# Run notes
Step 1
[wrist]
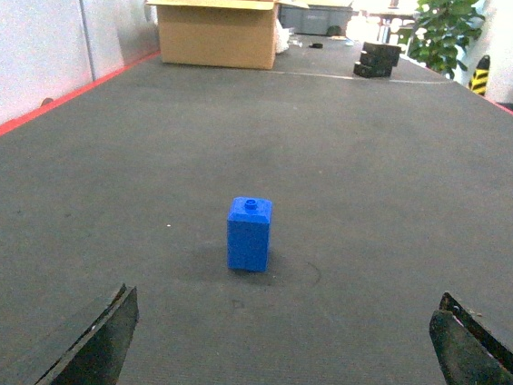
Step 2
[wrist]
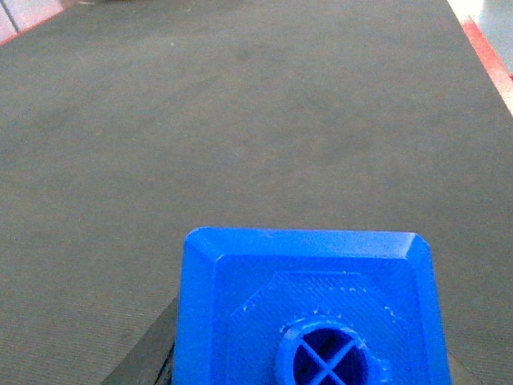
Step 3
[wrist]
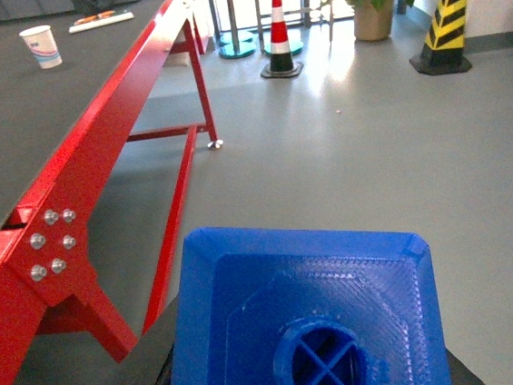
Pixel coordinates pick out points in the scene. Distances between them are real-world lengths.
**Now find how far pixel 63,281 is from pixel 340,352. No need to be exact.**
Roughly 54 cm

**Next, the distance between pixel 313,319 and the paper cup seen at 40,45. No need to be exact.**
Roughly 111 cm

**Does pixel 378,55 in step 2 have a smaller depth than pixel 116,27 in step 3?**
Yes

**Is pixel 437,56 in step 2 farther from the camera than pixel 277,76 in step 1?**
No

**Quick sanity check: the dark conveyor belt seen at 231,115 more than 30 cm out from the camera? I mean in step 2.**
Yes

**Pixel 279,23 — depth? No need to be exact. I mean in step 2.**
Roughly 94 cm

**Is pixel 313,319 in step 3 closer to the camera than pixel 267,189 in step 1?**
Yes

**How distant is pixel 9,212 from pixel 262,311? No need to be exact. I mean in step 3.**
Roughly 53 cm

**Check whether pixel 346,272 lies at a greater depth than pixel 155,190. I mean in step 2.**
No

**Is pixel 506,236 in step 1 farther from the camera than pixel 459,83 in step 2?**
No

